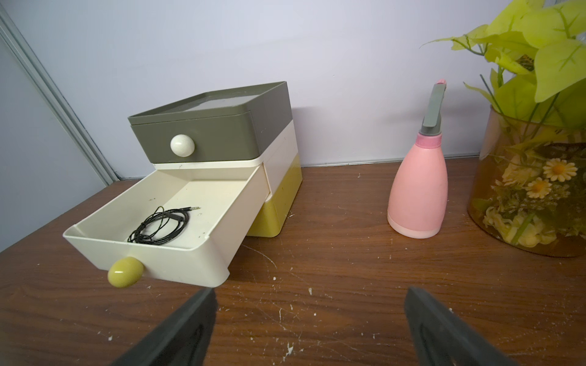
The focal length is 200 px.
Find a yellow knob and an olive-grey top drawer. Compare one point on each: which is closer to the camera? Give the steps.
Yellow knob: pixel (125, 272), depth ≈ 21.9 cm
Olive-grey top drawer: pixel (222, 136), depth ≈ 28.6 cm
Compare the depths: 21.9 < 28.6
Closer: yellow knob
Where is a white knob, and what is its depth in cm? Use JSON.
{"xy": [182, 142], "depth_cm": 28.8}
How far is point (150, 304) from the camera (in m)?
0.308
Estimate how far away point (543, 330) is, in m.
0.211
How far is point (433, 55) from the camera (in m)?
0.439
